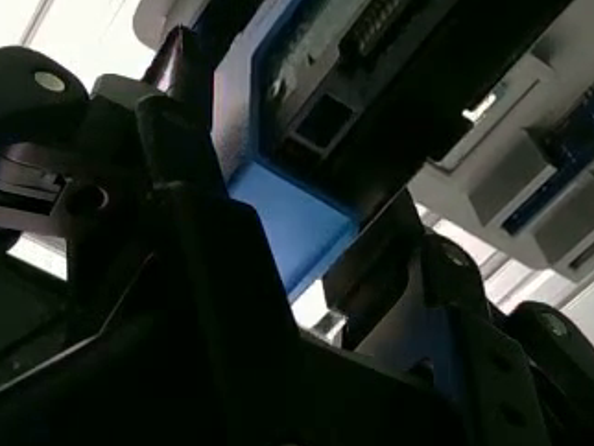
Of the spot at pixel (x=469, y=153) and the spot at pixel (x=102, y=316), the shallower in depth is the spot at pixel (x=102, y=316).
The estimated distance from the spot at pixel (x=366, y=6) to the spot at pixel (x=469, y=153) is 7 in.
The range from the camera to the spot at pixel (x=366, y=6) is 4 in.
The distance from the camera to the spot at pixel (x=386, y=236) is 5 in.
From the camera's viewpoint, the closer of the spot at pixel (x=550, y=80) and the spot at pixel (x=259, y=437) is the spot at pixel (x=259, y=437).
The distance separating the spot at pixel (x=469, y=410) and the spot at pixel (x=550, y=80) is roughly 8 in.
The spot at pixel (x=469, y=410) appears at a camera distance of 3 in.
